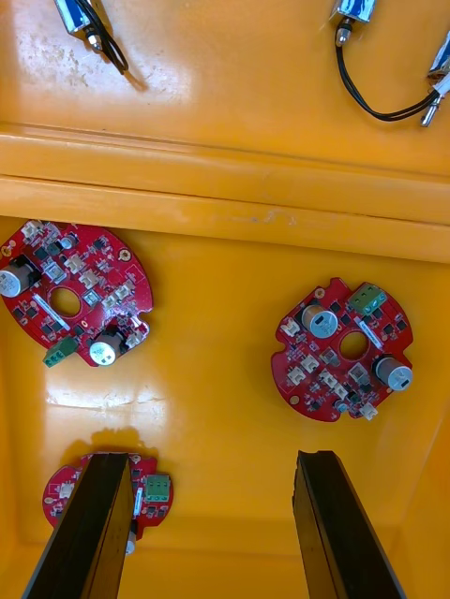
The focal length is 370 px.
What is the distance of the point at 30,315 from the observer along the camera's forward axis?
22.1 cm

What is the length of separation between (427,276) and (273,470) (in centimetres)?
17.1

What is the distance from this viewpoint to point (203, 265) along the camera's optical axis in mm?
215

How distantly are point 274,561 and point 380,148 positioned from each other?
317mm

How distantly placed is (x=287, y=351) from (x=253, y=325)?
0.026m

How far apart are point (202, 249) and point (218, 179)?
77 millimetres

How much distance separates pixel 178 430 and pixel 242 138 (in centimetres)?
19.2

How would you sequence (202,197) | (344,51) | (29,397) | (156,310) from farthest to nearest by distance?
(29,397)
(156,310)
(344,51)
(202,197)

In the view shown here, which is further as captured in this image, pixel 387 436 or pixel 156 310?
pixel 387 436

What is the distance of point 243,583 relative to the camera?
11.08 inches

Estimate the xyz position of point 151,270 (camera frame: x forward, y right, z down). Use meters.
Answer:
(0.216, -0.038, -0.012)

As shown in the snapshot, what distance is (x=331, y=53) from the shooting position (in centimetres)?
18.1

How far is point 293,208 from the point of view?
0.466 ft

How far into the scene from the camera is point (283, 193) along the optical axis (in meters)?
0.140

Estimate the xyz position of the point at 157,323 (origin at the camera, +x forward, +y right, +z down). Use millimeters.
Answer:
(227, -36, 20)

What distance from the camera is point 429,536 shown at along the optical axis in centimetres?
26.0

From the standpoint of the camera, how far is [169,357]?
0.773 feet

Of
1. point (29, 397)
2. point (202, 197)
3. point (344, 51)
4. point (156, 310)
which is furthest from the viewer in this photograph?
point (29, 397)

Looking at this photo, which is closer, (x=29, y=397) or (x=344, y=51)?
(x=344, y=51)

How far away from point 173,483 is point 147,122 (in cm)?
24.5

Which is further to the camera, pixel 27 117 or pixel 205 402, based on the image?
pixel 205 402

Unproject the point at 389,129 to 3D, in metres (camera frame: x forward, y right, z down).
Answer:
(0.193, 0.092, -0.085)

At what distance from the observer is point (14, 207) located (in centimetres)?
14.1
